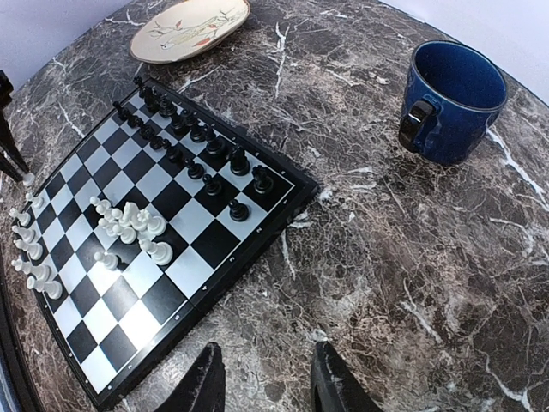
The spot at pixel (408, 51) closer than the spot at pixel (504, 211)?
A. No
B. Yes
A
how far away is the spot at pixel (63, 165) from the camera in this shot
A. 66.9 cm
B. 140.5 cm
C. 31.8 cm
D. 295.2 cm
C
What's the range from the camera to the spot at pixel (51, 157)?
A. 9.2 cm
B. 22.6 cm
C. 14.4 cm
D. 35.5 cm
D
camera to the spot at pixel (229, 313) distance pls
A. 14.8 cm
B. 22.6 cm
B
